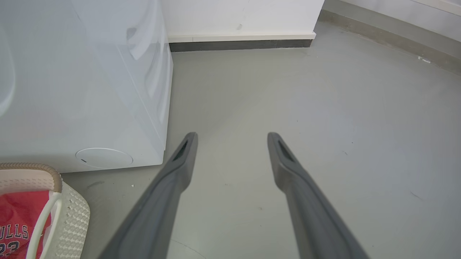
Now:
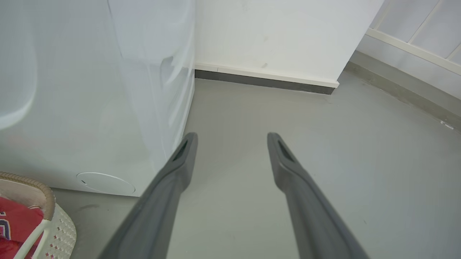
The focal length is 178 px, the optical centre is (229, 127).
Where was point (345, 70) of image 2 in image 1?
[322, 20]
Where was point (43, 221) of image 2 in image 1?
[53, 193]
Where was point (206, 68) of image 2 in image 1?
[181, 40]
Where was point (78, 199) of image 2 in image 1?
[83, 179]
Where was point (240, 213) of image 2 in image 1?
[233, 165]
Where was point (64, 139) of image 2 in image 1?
[54, 119]
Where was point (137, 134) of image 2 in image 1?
[119, 101]
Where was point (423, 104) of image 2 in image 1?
[401, 43]
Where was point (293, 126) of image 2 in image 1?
[274, 83]
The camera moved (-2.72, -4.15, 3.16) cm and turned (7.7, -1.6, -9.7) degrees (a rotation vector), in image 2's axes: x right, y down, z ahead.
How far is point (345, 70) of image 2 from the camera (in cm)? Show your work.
In image 1: (322, 20)
Lens distortion: small
Corrected for the turn = (322, 20) rotated by (-7.7, 1.6, 9.7) degrees = (336, 65)
Parallax in x = 336 - 345 = -9 px, too small to triangulate
Depth by eye ≈ 109.8 cm
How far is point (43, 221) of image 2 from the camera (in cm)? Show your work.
In image 1: (53, 193)
Lens distortion: too large to triangulate
Depth by eye ≈ 25.1 cm
